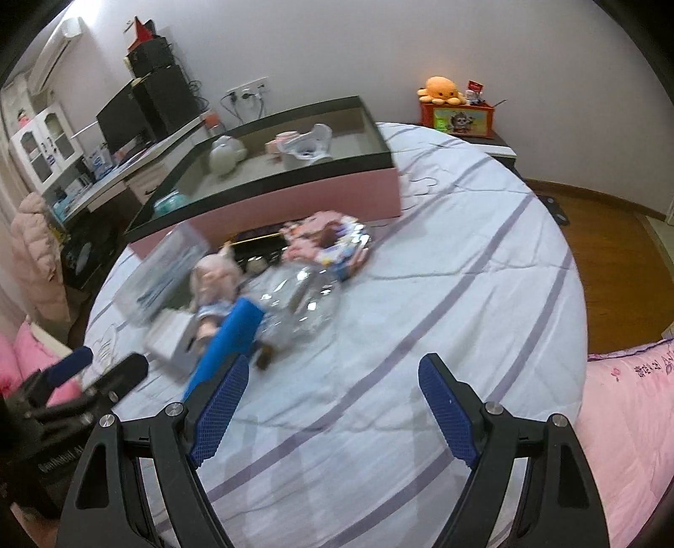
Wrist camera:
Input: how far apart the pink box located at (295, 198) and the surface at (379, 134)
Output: I'd say 3.7 inches.
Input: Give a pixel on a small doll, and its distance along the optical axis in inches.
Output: (215, 291), 6.5 inches
